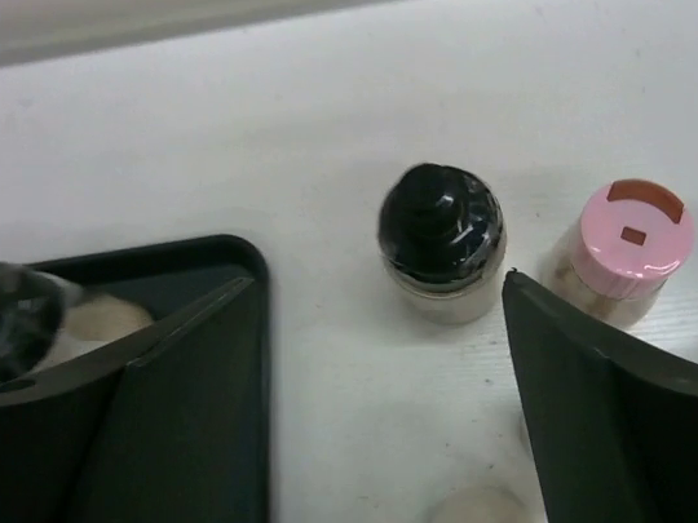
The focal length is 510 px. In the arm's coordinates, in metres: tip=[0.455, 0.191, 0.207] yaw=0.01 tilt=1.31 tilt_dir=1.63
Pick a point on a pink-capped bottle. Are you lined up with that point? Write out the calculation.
Pink-capped bottle: at (631, 246)
Spot straight below the gripper: (447, 373)
Gap right in the image ≈ 0.091 m
Gap up in the image ≈ 0.034 m
Image right, in the arm's axes = (cos(yaw), sin(yaw)) = (cos(0.01), sin(0.01)) = (1.000, 0.010)
Image up, in the arm's axes = (-sin(yaw), cos(yaw)) = (-0.010, 1.000)
Move = gap right * image right + gap up * image up = 0.091 * (1.000, 0.010) + 0.034 * (-0.010, 1.000) = (0.091, 0.035) m
New position = tip + move = (0.455, 0.191) + (0.091, 0.035) = (0.546, 0.226) m
Distance to move = sqrt(0.091^2 + 0.035^2) = 0.097 m
Lined up (within 0.02 m)? 0.097 >= 0.02, so no
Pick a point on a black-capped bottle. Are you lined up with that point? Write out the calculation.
Black-capped bottle: at (442, 240)
Spot straight below the gripper: (447, 373)
Gap right in the image ≈ 0.012 m
Gap up in the image ≈ 0.041 m
Image right, in the arm's axes = (cos(yaw), sin(yaw)) = (cos(0.01), sin(0.01)) = (1.000, 0.010)
Image up, in the arm's axes = (-sin(yaw), cos(yaw)) = (-0.010, 1.000)
Move = gap right * image right + gap up * image up = 0.012 * (1.000, 0.010) + 0.041 * (-0.010, 1.000) = (0.012, 0.041) m
New position = tip + move = (0.455, 0.191) + (0.012, 0.041) = (0.467, 0.232) m
Distance to move = sqrt(0.012^2 + 0.041^2) = 0.043 m
Lined up (within 0.02 m)? 0.043 >= 0.02, so no
